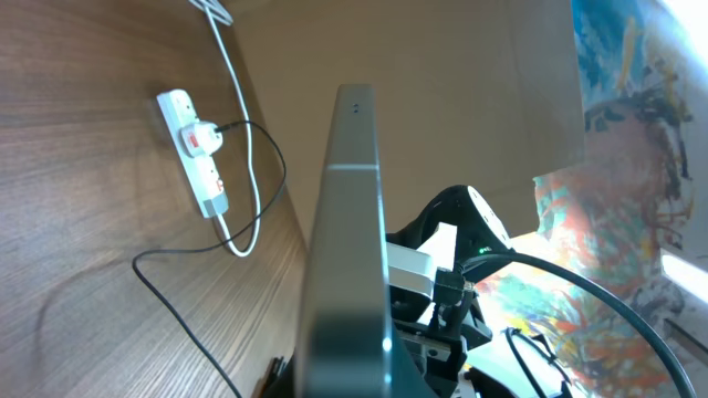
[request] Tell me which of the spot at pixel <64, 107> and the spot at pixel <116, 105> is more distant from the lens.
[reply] spot at pixel <116, 105>
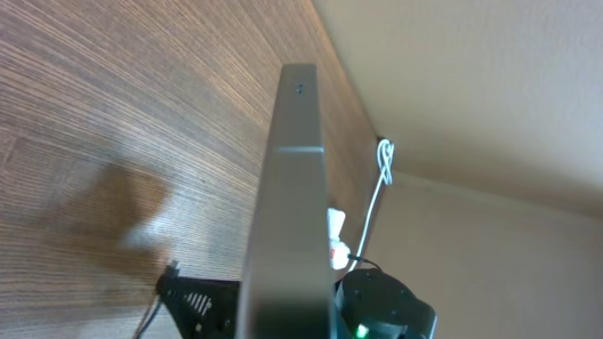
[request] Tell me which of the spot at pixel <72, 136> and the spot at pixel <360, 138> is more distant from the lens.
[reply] spot at pixel <360, 138>
